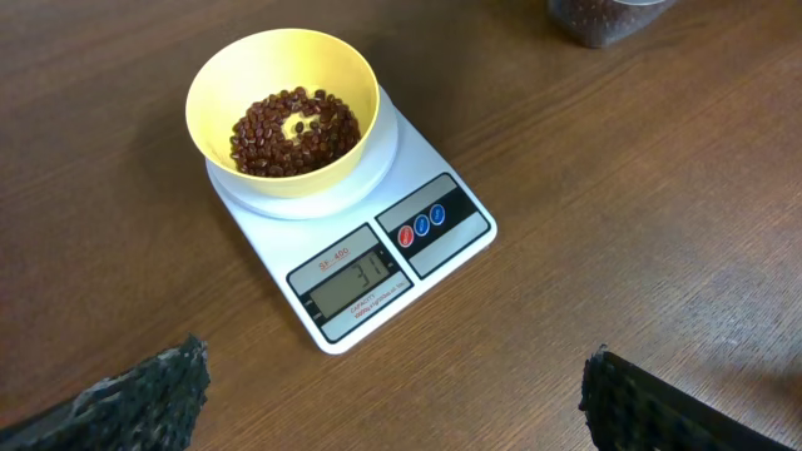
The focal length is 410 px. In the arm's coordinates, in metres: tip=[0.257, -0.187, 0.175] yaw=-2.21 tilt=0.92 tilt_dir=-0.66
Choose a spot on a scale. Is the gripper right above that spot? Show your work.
Scale: at (360, 243)
Where the gripper would land: (392, 406)
Offset right in the picture ~ -0.024 m
Offset up in the picture ~ 0.104 m
Picture right, in the arm's axes = (cos(yaw), sin(yaw)) = (cos(-2.21), sin(-2.21)) = (-0.597, -0.803)
Picture up, in the arm's axes = (-sin(yaw), cos(yaw)) = (0.803, -0.597)
Move = offset right * picture right + offset up * picture up = -0.024 * (-0.597, -0.803) + 0.104 * (0.803, -0.597) = (0.098, -0.043) m
Goal = tip + move = (0.257, -0.187) + (0.098, -0.043) = (0.355, -0.230) m
Distance to move = sqrt(0.098**2 + (-0.043)**2) = 0.107 m
Lined up (within 0.02 m)? 0.107 >= 0.02, so no
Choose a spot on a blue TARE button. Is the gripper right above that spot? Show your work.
Blue TARE button: at (439, 212)
Where the gripper would land: (392, 406)
Offset right in the picture ~ 0.032 m
Offset up in the picture ~ 0.131 m
Picture right, in the arm's axes = (cos(yaw), sin(yaw)) = (cos(-2.21), sin(-2.21)) = (-0.597, -0.803)
Picture up, in the arm's axes = (-sin(yaw), cos(yaw)) = (0.803, -0.597)
Move = offset right * picture right + offset up * picture up = 0.032 * (-0.597, -0.803) + 0.131 * (0.803, -0.597) = (0.086, -0.104) m
Goal = tip + move = (0.257, -0.187) + (0.086, -0.104) = (0.343, -0.291) m
Distance to move = sqrt(0.086**2 + (-0.104)**2) = 0.135 m
Lined up (within 0.02 m)? 0.135 >= 0.02, so no
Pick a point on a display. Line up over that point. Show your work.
Display: at (364, 274)
Where the gripper would land: (392, 406)
Offset right in the picture ~ -0.021 m
Offset up in the picture ~ 0.083 m
Picture right, in the arm's axes = (cos(yaw), sin(yaw)) = (cos(-2.21), sin(-2.21)) = (-0.597, -0.803)
Picture up, in the arm's axes = (-sin(yaw), cos(yaw)) = (0.803, -0.597)
Move = offset right * picture right + offset up * picture up = -0.021 * (-0.597, -0.803) + 0.083 * (0.803, -0.597) = (0.079, -0.033) m
Goal = tip + move = (0.257, -0.187) + (0.079, -0.033) = (0.336, -0.220) m
Distance to move = sqrt(0.079**2 + (-0.033)**2) = 0.086 m
Lined up already (within 0.02 m)? 0.086 >= 0.02, so no
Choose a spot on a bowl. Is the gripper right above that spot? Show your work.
Bowl: at (277, 60)
Where the gripper would land: (392, 406)
Offset right in the picture ~ -0.086 m
Offset up in the picture ~ 0.223 m
Picture right, in the arm's axes = (cos(yaw), sin(yaw)) = (cos(-2.21), sin(-2.21)) = (-0.597, -0.803)
Picture up, in the arm's axes = (-sin(yaw), cos(yaw)) = (0.803, -0.597)
Move = offset right * picture right + offset up * picture up = -0.086 * (-0.597, -0.803) + 0.223 * (0.803, -0.597) = (0.230, -0.064) m
Goal = tip + move = (0.257, -0.187) + (0.230, -0.064) = (0.487, -0.251) m
Distance to move = sqrt(0.230**2 + (-0.064)**2) = 0.239 m
Lined up (within 0.02 m)? 0.239 >= 0.02, so no
